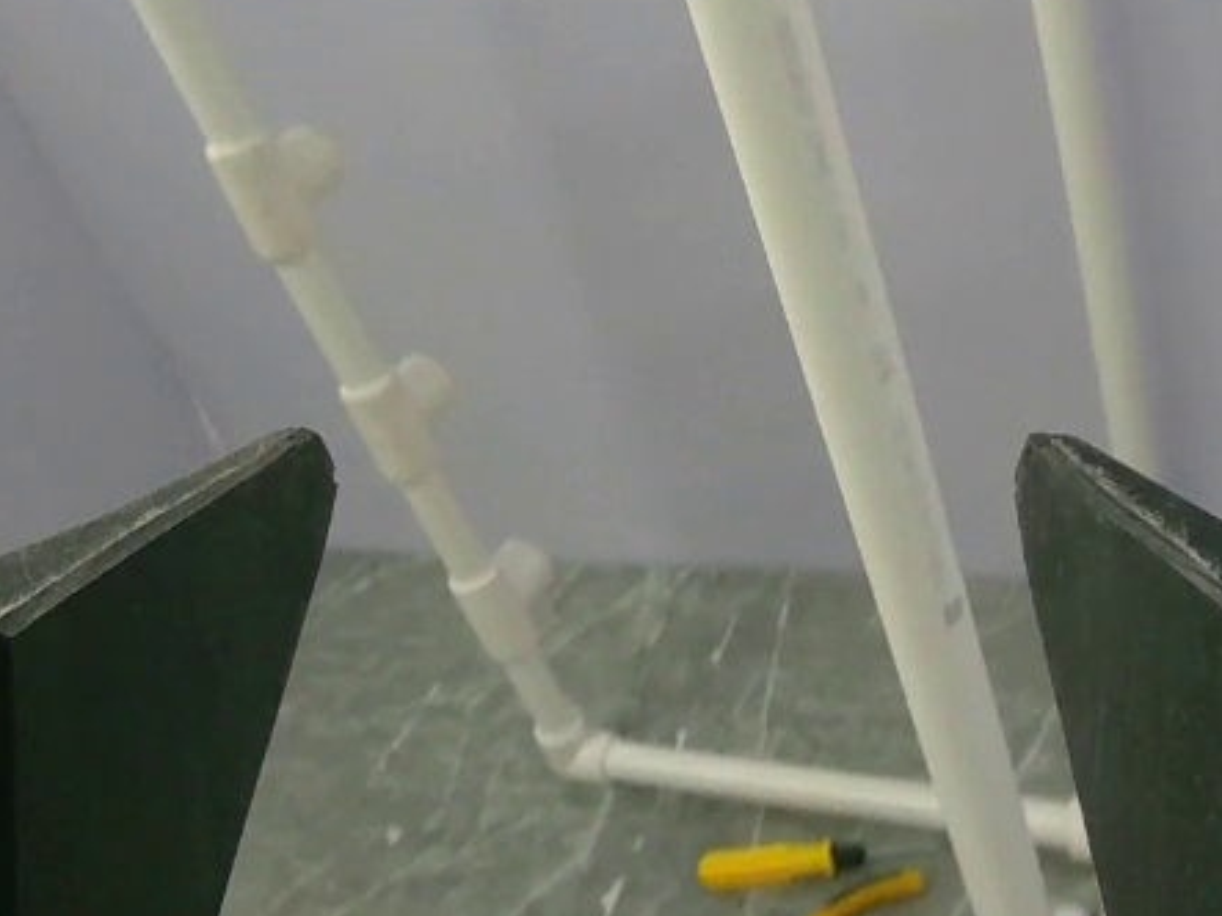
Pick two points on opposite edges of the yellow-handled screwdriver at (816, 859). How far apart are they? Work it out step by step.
Actual size ≈ 13.0 cm
Opposite edges: (698, 872), (918, 849)
Size in the image = sqrt((918 - 698)^2 + (872 - 849)^2) = 221 px
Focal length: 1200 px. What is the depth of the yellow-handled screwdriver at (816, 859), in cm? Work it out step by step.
Distance from the camera = focal length * actual size / size in the image = 1200 * 13.0 / 221 = 70.6 cm
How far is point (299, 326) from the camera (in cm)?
100.4
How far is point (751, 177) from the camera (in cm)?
27.1
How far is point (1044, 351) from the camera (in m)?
0.76
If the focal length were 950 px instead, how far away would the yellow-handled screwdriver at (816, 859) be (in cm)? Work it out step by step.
Distance from the camera = focal length * actual size / size in the image = 950 * 13.0 / 221 = 55.9 cm
